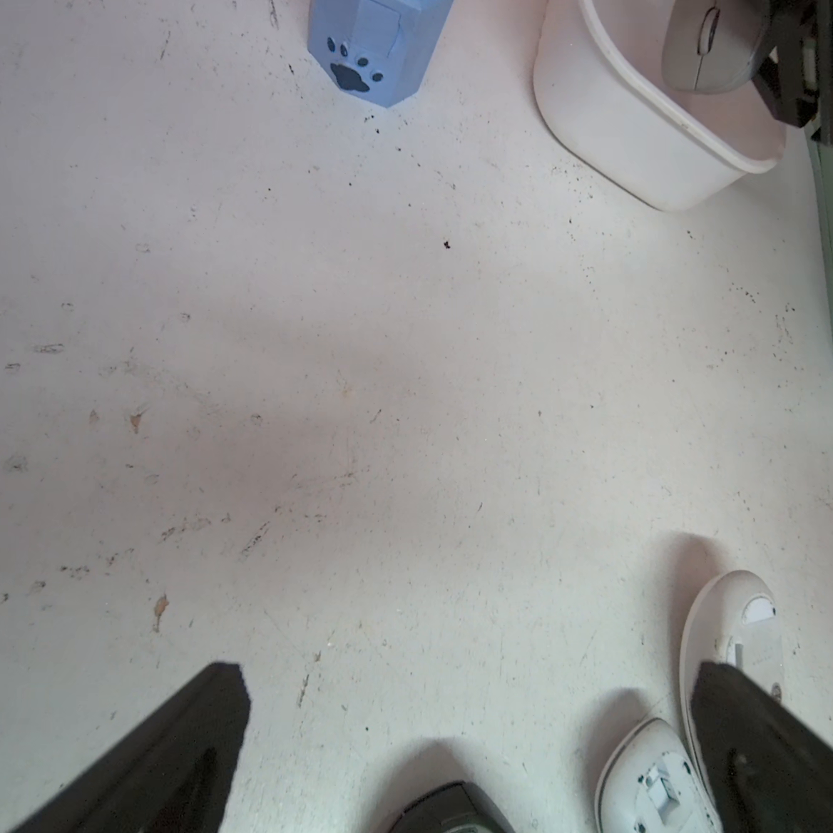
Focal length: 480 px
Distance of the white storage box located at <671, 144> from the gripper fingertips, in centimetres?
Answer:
29.4 cm
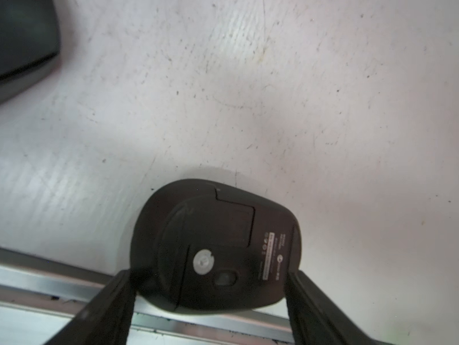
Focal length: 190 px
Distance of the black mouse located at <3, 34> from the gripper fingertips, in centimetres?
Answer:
13.1 cm
